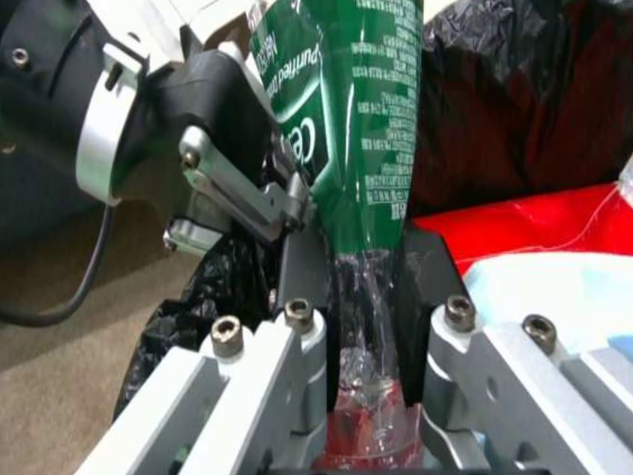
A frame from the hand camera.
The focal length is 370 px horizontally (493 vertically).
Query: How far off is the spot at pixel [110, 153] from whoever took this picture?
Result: 132 millimeters.
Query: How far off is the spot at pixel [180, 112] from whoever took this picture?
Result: 128 millimeters.
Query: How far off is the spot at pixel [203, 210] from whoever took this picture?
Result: 157 millimeters.
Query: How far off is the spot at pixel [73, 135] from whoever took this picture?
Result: 129 millimeters.
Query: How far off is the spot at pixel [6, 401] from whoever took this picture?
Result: 681 millimeters.
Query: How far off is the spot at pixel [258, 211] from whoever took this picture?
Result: 143 millimeters.
